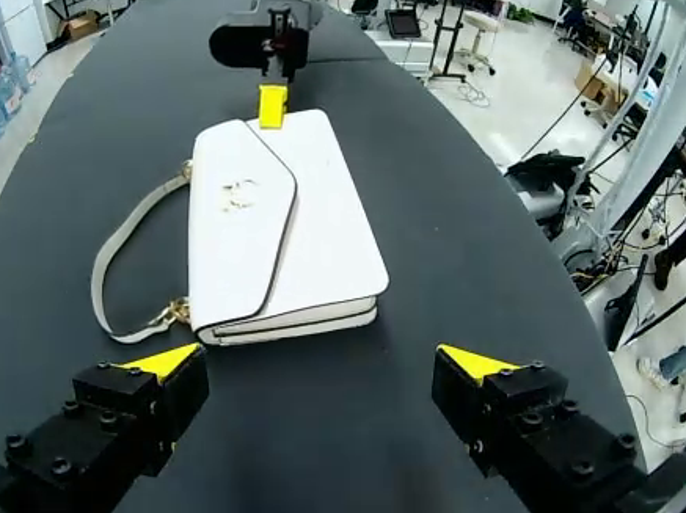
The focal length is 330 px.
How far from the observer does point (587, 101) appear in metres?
2.70

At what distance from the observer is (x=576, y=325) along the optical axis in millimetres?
274

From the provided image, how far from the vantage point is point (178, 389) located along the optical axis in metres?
0.09

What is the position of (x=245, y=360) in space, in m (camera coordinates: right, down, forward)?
(-0.072, 0.079, 0.234)

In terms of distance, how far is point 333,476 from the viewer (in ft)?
0.64

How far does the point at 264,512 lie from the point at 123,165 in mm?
394

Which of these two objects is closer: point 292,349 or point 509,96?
point 292,349

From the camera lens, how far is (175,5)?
76.5 cm

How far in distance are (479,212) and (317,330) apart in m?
0.22

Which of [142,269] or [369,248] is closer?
[369,248]

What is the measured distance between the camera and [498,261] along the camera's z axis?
30.8 centimetres

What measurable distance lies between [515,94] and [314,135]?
272.8 cm

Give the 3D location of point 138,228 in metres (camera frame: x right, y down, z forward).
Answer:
(-0.203, -0.026, 0.286)

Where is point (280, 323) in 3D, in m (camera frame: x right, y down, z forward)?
(-0.041, 0.045, 0.214)

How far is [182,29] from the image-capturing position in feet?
2.00

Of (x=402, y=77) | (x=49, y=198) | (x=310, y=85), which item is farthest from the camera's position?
(x=402, y=77)

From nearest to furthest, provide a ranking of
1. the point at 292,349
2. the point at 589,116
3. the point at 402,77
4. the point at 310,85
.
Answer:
1. the point at 292,349
2. the point at 310,85
3. the point at 402,77
4. the point at 589,116

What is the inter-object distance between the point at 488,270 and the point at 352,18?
2.39 meters

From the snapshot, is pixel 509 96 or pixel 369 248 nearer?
pixel 369 248

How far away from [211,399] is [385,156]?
0.31 meters

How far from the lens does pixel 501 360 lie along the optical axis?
252mm

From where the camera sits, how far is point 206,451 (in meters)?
0.19

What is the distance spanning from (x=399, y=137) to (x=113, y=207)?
352 millimetres
